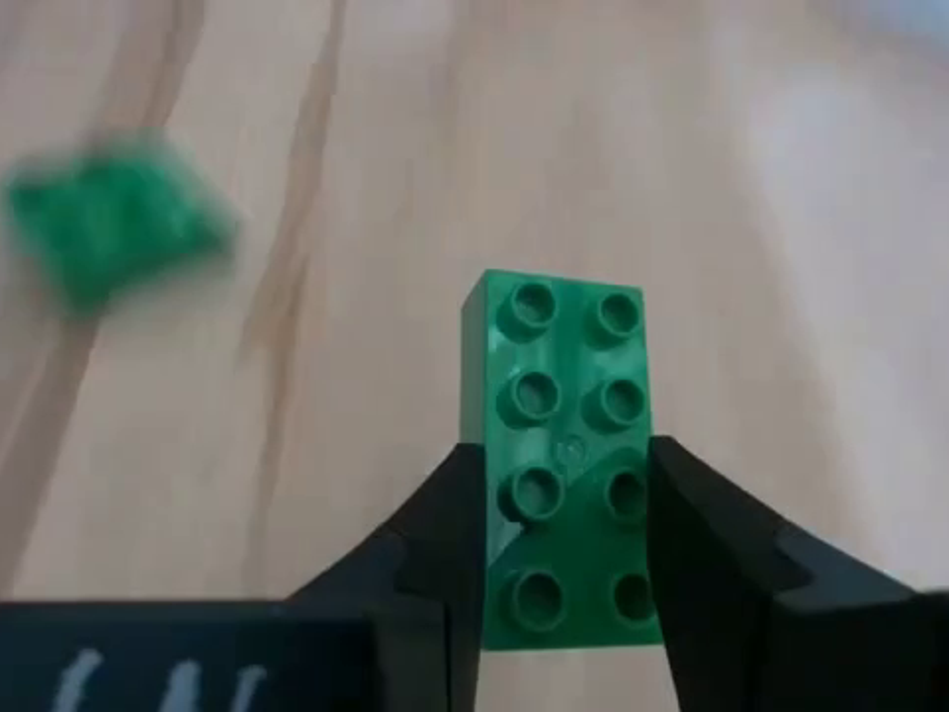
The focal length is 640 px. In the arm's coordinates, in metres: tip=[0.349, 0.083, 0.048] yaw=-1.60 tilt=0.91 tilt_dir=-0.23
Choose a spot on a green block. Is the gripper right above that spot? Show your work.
Green block: pixel (568, 453)
Where the gripper would land: (553, 470)
Offset right in the image: about -0.002 m
Offset up in the image: about -0.001 m
Image right, in the arm's axes = (cos(yaw), sin(yaw)) = (cos(-1.60), sin(-1.60)) = (-0.029, -1.000)
Image up, in the arm's axes = (-sin(yaw), cos(yaw)) = (1.000, -0.029)
Move = offset right * image right + offset up * image up = -0.002 * (-0.029, -1.000) + (-0.001) * (1.000, -0.029) = (-0.001, 0.002) m
Goal = tip + move = (0.349, 0.083) + (-0.001, 0.002) = (0.348, 0.085) m
Length of the move = sqrt((-0.001)^2 + 0.002^2) = 0.002 m
Lined up (within 0.02 m)? 0.002 < 0.02, so yes
